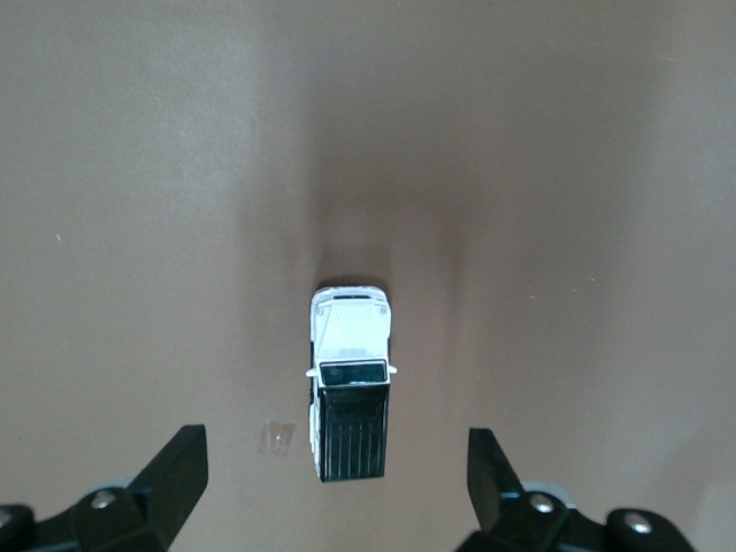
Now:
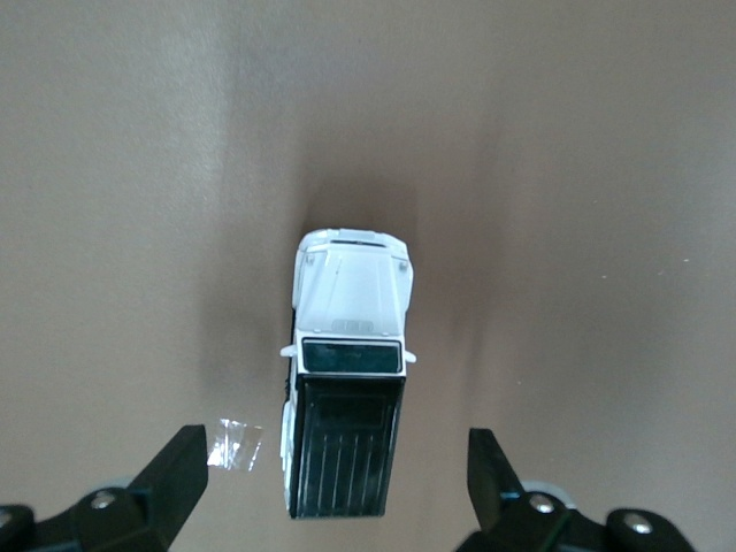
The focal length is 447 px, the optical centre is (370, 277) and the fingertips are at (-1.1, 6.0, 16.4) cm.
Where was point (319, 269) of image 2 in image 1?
[326, 318]
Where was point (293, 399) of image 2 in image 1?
[317, 403]
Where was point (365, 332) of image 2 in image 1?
[360, 356]
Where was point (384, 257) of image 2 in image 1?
[369, 305]
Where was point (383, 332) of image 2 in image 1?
[373, 354]
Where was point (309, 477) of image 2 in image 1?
[332, 454]
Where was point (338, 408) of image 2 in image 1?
[347, 407]
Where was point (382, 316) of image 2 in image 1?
[371, 344]
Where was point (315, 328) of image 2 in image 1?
[327, 356]
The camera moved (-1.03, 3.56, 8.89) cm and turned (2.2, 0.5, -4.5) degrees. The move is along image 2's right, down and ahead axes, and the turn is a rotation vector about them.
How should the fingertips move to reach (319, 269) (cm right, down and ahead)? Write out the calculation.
Match in image 1: (326, 318)
Lens distortion: small
With the camera's turn undone = (326, 318) rotated by (-2.2, -0.5, 4.5) degrees = (318, 332)
Disparity in y = 332 - 269 = 63 px
Pixels from centre = 332 - 277 = 55 px
Depth = (focal length · move down - pixels from centre · move ahead) / disparity = (447 · 3.56 - 55 · 8.89) / 63 = (1591.32 - 488.95) / 63 = 1102.37 / 63 = 17.5 cm
Right of the camera = (x - centre x) · depth / focal length = (319 - 370) · 17.5 / 447 = -2.0 cm
Down from the camera = (y - centre y) · depth / focal length = (269 - 277) · 17.5 / 447 = -0.3 cm
From the fingertips = (right, down, depth) - fingertips = (-2.0, -0.3, 17.5) - (-1.1, 6.0, 16.4) = (-0.9, -6.3, 1.1) cm
Between the fingers? no
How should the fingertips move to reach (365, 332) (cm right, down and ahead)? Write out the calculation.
Match in image 1: (360, 356)
Lens distortion: small
With the camera's turn undone = (360, 356) rotated by (-2.2, -0.5, 4.5) degrees = (349, 373)
Disparity in y = 373 - 332 = 41 px
Pixels from centre = 373 - 277 = 96 px
Depth = (focal length · move down - pixels from centre · move ahead) / disparity = (447 · 3.56 - 96 · 8.89) / 41 = (1591.32 - 853.44) / 41 = 737.88 / 41 = 18.0 cm
Right of the camera = (x - centre x) · depth / focal length = (365 - 370) · 18.0 / 447 = -0.2 cm
Down from the camera = (y - centre y) · depth / focal length = (332 - 277) · 18.0 / 447 = 2.2 cm
From the fingertips = (right, down, depth) - fingertips = (-0.2, 2.2, 18.0) - (-1.1, 6.0, 16.4) = (0.9, -3.8, 1.6) cm
Between the fingers? no
